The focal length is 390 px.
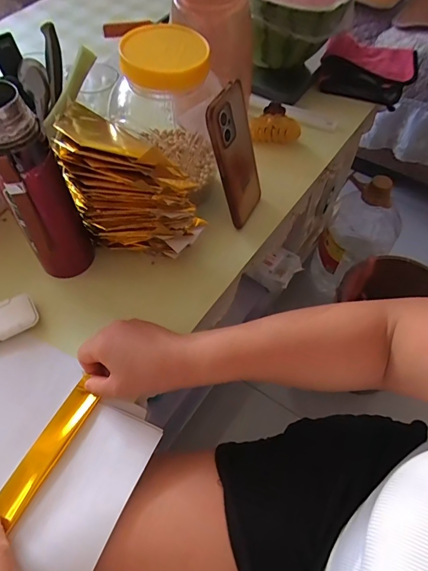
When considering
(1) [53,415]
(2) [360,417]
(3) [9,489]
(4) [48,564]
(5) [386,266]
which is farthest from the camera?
(5) [386,266]

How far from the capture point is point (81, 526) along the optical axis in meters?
0.33

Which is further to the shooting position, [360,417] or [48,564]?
[360,417]

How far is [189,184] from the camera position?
0.48m

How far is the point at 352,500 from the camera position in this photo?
0.38m

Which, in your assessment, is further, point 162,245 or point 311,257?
point 311,257

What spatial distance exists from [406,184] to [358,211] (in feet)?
1.05

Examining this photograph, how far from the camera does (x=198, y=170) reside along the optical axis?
55.1 cm

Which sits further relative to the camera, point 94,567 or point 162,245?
point 162,245

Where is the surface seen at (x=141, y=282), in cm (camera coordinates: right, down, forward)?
(-9.7, -0.3, 52.3)

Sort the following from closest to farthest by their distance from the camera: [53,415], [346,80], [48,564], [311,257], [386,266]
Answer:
[48,564] → [53,415] → [346,80] → [386,266] → [311,257]

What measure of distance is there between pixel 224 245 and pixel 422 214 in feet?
3.11

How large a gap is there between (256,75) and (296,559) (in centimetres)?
71.0

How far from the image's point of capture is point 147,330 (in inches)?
15.12

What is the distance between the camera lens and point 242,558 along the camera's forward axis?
36.3 centimetres

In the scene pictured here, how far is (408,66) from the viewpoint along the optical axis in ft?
2.48

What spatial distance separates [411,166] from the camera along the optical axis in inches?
46.89

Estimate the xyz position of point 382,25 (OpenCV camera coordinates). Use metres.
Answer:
(0.466, -0.717, 1.152)

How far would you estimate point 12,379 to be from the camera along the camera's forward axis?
1.376ft

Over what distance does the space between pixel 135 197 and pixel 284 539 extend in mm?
391

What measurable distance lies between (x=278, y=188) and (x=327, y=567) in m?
0.47

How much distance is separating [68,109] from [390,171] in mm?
1138

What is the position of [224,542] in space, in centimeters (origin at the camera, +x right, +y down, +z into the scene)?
(1.0, 24.0, 34.8)
